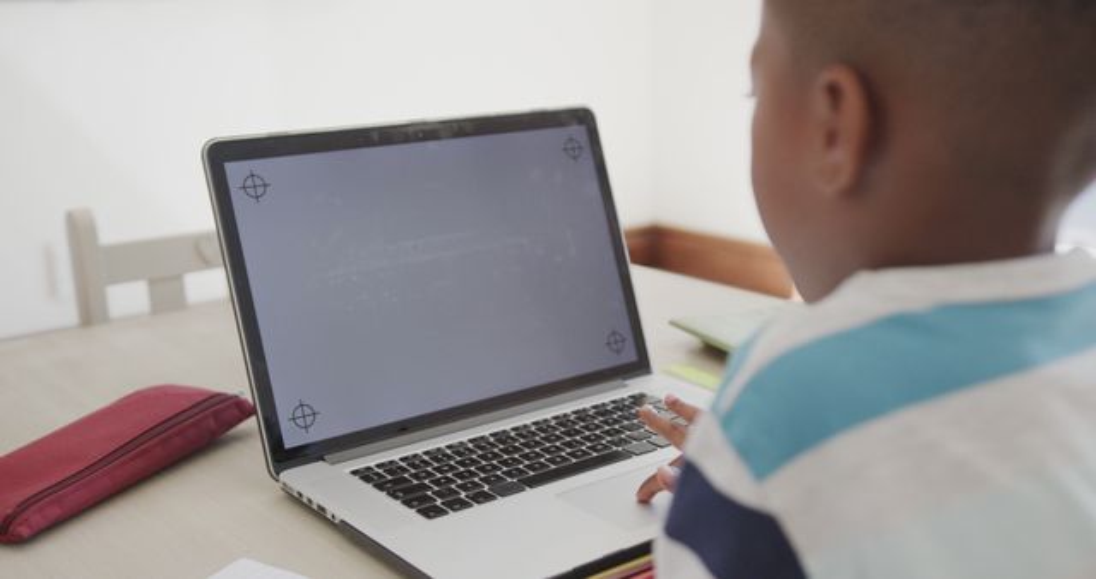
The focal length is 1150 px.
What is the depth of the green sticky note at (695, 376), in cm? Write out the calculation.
Edges: (668, 365), (719, 384)
Actual span ≈ 5.3 cm
Span in pixels = √((719 - 668)² + (384 - 365)²) = 54 px
Distance = focal length × actual span / span in pixels = 1150 × 5.3 / 54 = 112.9 cm
